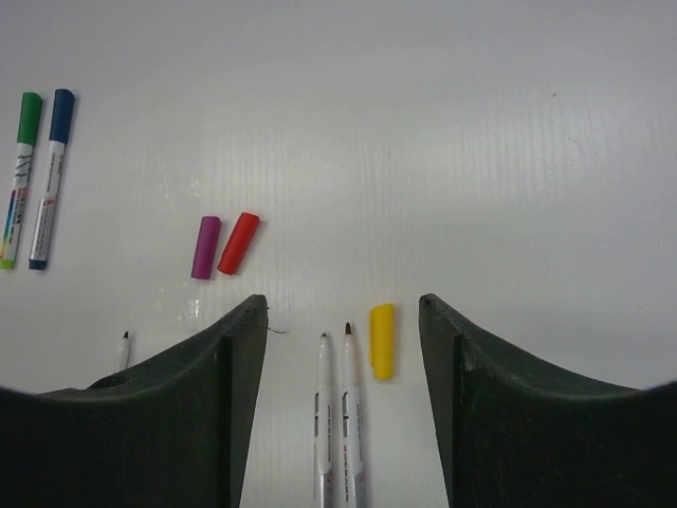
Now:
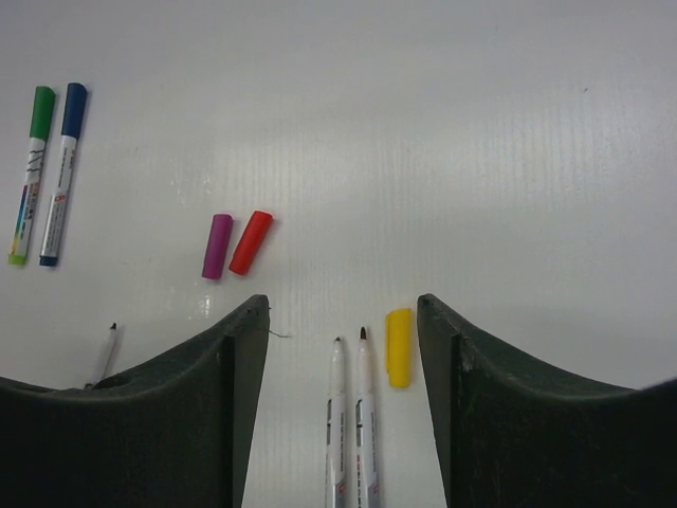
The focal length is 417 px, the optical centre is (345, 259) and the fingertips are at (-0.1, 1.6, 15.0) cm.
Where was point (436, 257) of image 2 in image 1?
[417, 255]
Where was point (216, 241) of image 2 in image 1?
[205, 243]
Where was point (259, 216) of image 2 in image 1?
[246, 218]
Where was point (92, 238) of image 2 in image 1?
[81, 241]
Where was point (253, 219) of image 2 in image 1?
[240, 221]
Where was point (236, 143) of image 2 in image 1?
[223, 147]
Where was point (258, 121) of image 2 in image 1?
[244, 125]
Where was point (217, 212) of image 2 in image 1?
[205, 214]
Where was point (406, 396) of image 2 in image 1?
[390, 388]
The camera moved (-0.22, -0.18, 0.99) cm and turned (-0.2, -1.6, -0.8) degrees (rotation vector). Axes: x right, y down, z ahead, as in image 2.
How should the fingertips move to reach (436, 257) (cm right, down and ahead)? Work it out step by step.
Match in image 1: (417, 255)
Lens distortion: small
With the camera's turn undone = (417, 255) rotated by (0.2, 1.6, 0.8) degrees = (429, 255)
Shift in x = 429 - 436 = -7 px, too small to triangulate
Estimated depth ≈ 22.6 cm
Right of the camera = (x - centre x) × depth / focal length = (436 - 345) × 22.6 / 417 = 4.9 cm
Down from the camera = (y - centre y) × depth / focal length = (257 - 259) × 22.6 / 417 = -0.1 cm
From the fingertips = (right, down, depth) - fingertips = (4.9, -0.1, 22.6) - (-0.1, 1.6, 15.0) = (5.0, -1.7, 7.6) cm
If I closed now, would that point be between the fingertips? no
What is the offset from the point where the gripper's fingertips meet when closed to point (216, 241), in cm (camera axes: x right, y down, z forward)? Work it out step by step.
Match in image 1: (205, 243)
Lens distortion: small
With the camera's turn undone = (205, 243) rotated by (0.2, 1.6, 0.8) degrees = (218, 240)
Shift in x = 218 - 216 = 2 px, too small to triangulate
Estimated depth ≈ 26.1 cm
Right of the camera = (x - centre x) × depth / focal length = (216 - 345) × 26.1 / 417 = -8.1 cm
Down from the camera = (y - centre y) × depth / focal length = (241 - 259) × 26.1 / 417 = -1.1 cm
From the fingertips = (right, down, depth) - fingertips = (-8.1, -1.1, 26.1) - (-0.1, 1.6, 15.0) = (-8.0, -2.7, 11.1) cm
If I closed now, would that point be between the fingertips? no
